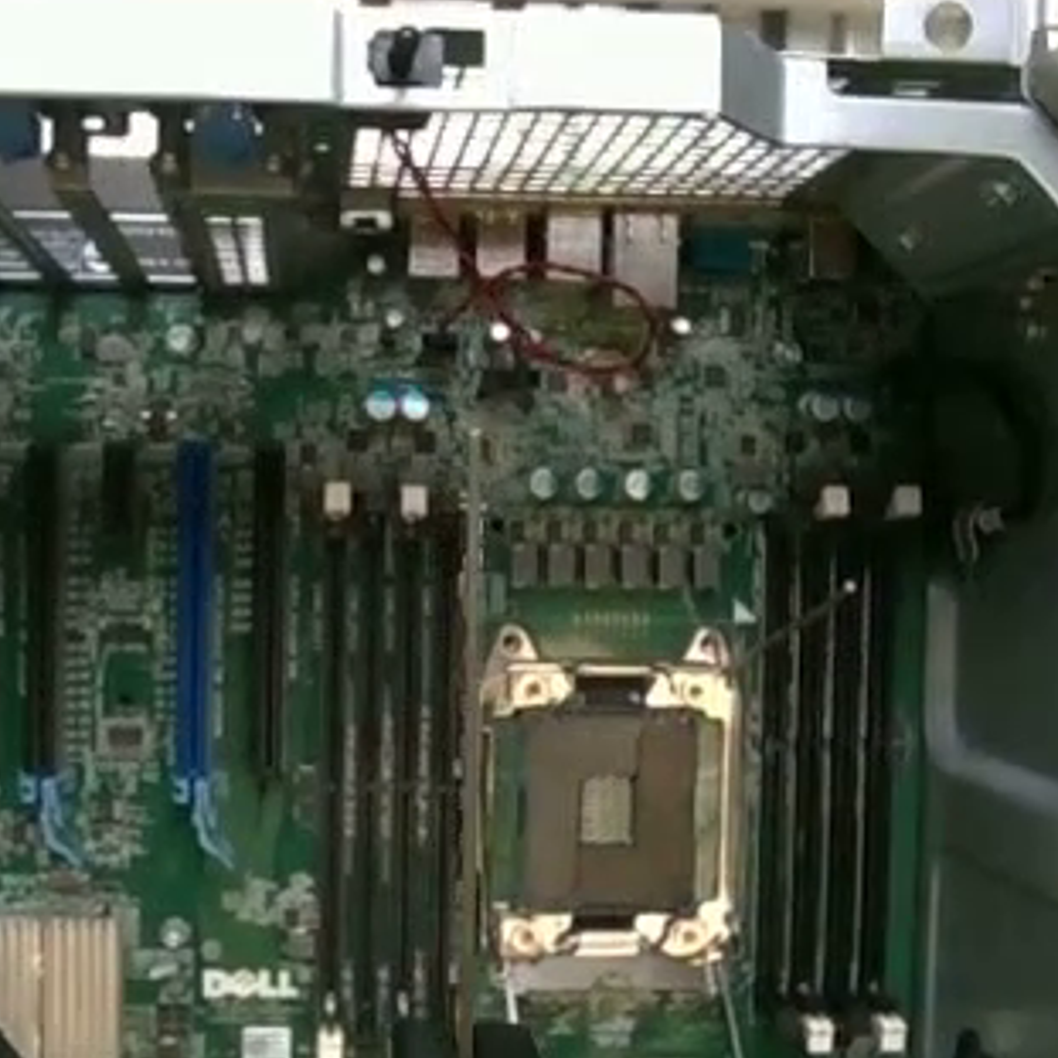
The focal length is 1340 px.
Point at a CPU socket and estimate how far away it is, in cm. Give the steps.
Position in the image: (614, 753)
Endpoints: (610, 661), (610, 974)
Apparent span = 974 - 661 = 313 px
True span ≈ 8.8 cm
Depth = focal length · true span / apparent span = 1340 · 8.8 / 313 = 37.7 cm
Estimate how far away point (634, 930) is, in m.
0.38
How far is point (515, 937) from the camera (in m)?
0.38
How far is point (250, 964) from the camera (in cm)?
37.7
